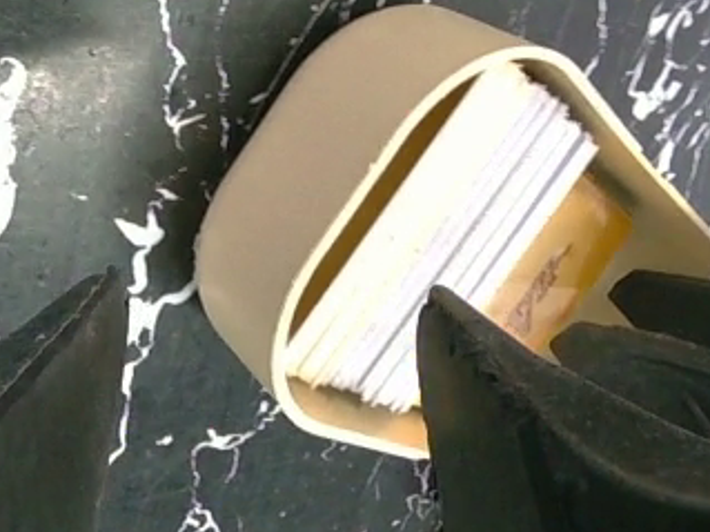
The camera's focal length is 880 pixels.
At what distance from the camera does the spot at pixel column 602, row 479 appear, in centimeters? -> 7.1 cm.
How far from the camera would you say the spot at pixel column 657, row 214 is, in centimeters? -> 28.0 cm.
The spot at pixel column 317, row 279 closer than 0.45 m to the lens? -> Yes.
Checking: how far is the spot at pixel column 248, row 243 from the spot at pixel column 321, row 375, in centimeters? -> 3.9 cm.
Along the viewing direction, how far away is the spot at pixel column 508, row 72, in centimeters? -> 19.3 cm.
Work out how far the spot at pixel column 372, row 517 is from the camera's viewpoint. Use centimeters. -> 33.6 cm.
